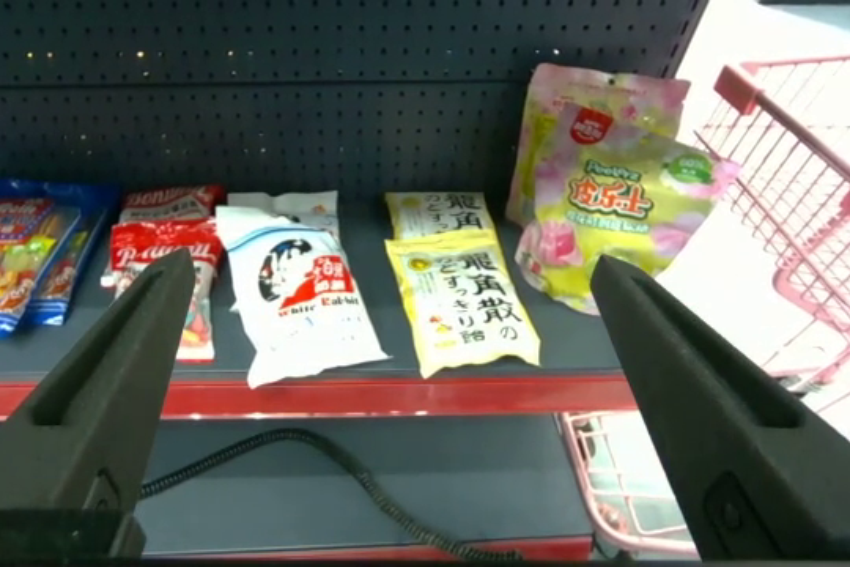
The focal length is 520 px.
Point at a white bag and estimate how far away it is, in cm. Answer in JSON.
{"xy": [304, 292], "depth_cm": 49.1}
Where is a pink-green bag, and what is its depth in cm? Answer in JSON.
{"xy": [595, 174], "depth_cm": 48.1}
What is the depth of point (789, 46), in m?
0.536
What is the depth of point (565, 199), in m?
0.505
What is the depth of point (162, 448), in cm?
80.8
